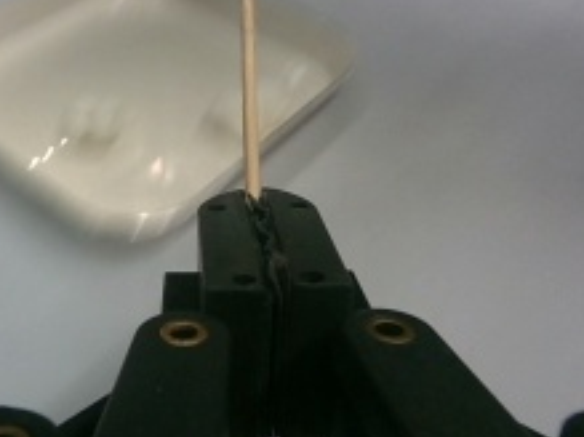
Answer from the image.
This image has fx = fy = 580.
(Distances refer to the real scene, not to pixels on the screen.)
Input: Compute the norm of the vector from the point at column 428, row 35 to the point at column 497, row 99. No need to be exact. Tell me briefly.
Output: They're about 54 mm apart.
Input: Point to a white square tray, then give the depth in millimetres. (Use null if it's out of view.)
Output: column 33, row 73, 246 mm
